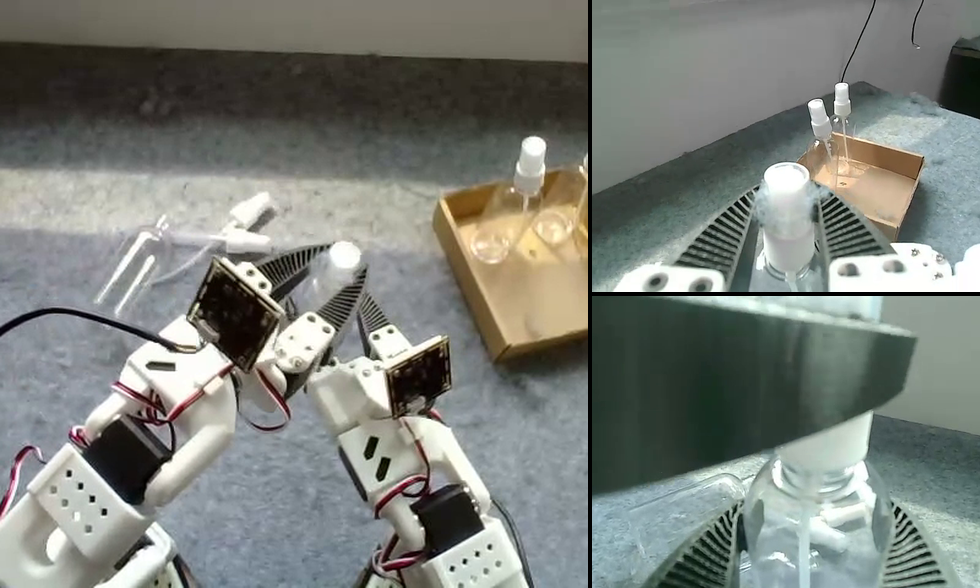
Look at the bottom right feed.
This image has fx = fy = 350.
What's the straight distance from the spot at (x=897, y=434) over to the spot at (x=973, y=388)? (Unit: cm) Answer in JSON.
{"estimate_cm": 10.5}
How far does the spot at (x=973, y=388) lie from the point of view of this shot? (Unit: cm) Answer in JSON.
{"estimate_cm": 41.0}
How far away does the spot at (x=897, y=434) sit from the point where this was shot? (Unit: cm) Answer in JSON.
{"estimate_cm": 44.2}
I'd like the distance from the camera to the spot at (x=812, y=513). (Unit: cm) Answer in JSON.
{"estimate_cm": 10.1}
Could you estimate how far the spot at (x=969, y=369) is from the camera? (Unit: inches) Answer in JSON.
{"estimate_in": 15.9}
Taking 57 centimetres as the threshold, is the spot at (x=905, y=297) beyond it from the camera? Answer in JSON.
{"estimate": false}
